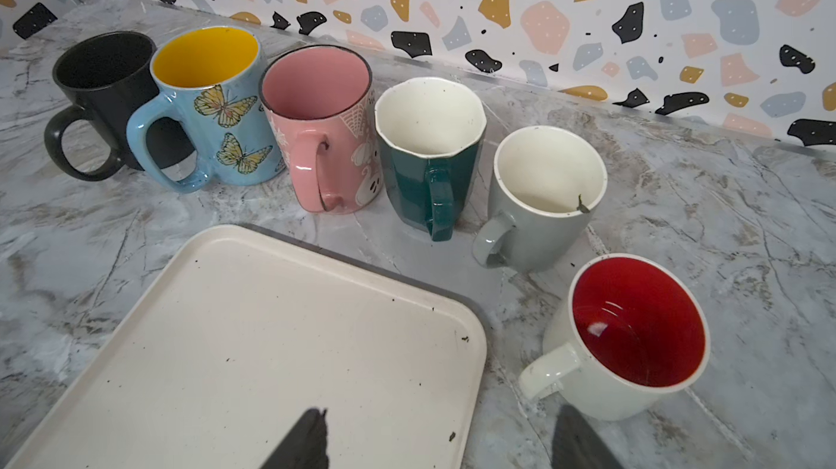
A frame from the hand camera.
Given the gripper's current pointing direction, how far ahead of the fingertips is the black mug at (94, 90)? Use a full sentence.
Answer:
Measured along the approach axis, the fingertips are short of the black mug at (94, 90) by 27.5 cm.
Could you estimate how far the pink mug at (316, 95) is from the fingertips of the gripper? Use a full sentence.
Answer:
The separation between the fingertips and the pink mug at (316, 95) measures 31.7 cm.
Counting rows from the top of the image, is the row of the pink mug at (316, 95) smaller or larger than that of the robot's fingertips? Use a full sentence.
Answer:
The row number is smaller for the pink mug at (316, 95).
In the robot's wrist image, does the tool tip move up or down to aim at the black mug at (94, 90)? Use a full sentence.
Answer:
Per the wrist feed, pointing the jaws at the black mug at (94, 90) needs a move up.
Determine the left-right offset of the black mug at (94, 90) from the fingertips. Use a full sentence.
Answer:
The left-right offset of the black mug at (94, 90) with respect to the end effector is 28.1 cm to the left.
